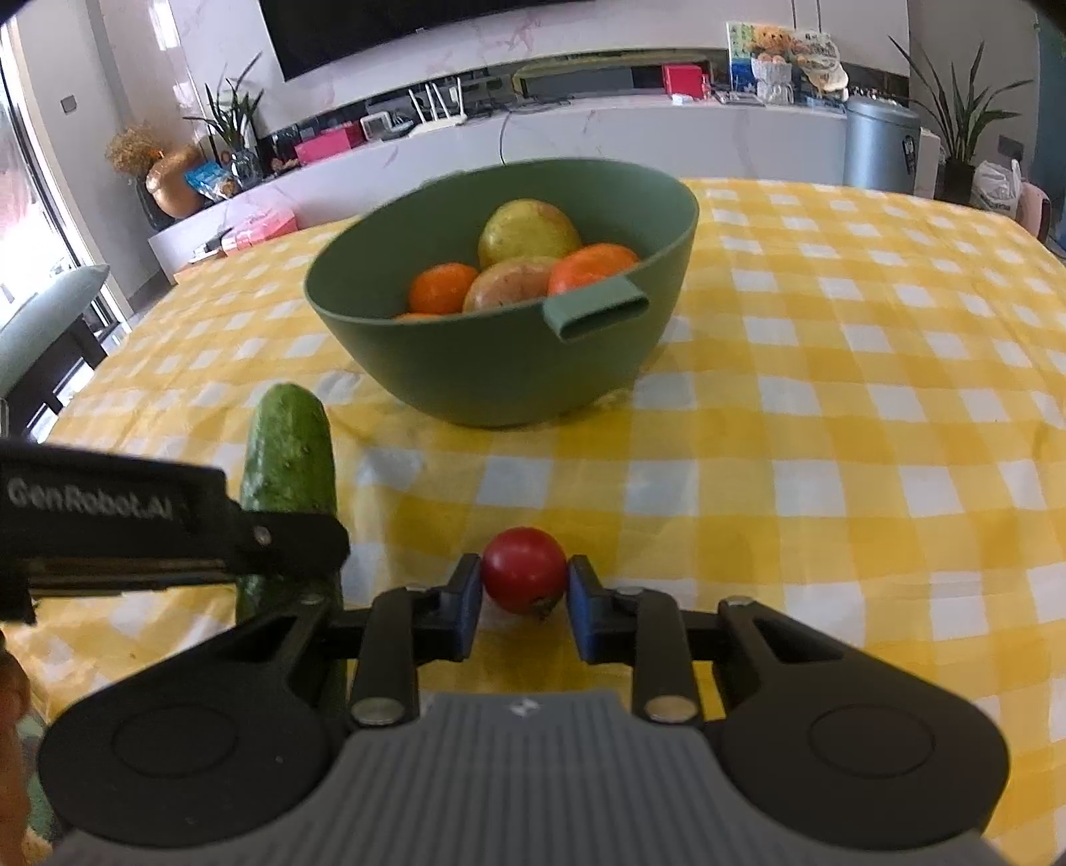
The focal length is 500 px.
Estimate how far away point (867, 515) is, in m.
0.167
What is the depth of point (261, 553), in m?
0.107
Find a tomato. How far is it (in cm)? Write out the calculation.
Location: (525, 568)
Edge pixels: (524, 527), (524, 615)
Apparent size = 615 - 527 = 88 px
True size ≈ 2.6 cm
Distance from the camera = focal length · true size / apparent size = 500 · 2.6 / 88 = 14.8 cm
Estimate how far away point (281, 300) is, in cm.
41.2
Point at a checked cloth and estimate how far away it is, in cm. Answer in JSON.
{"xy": [833, 433], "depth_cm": 19.7}
